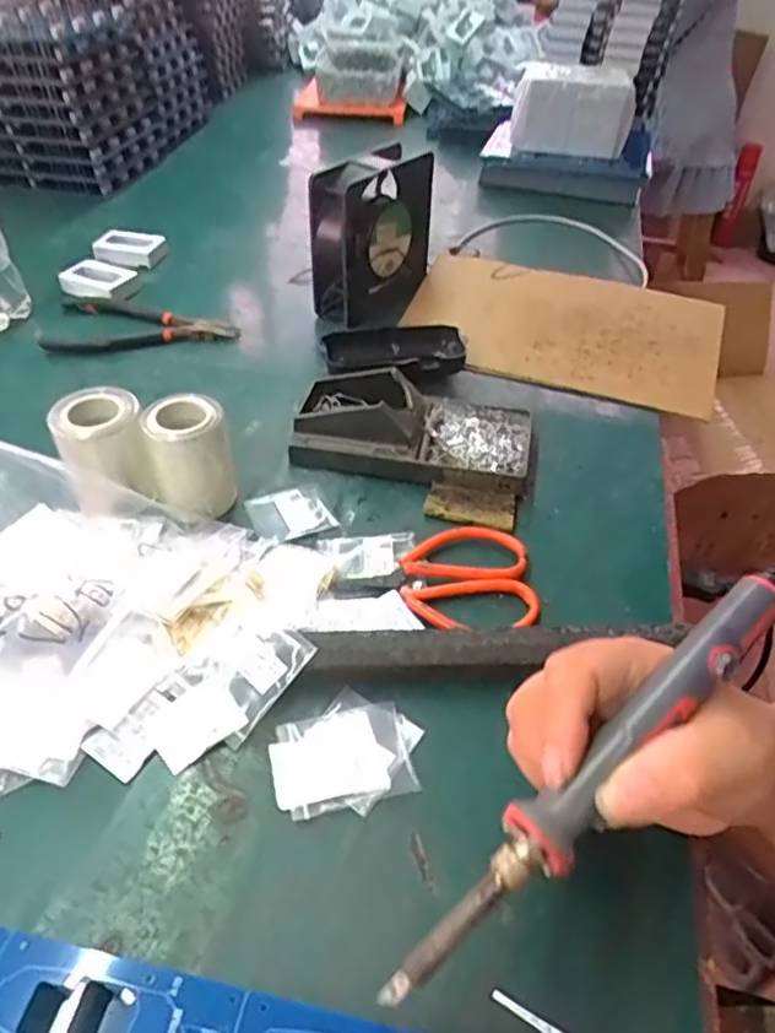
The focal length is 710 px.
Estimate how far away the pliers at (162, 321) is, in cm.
60.5
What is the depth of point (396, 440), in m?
0.468
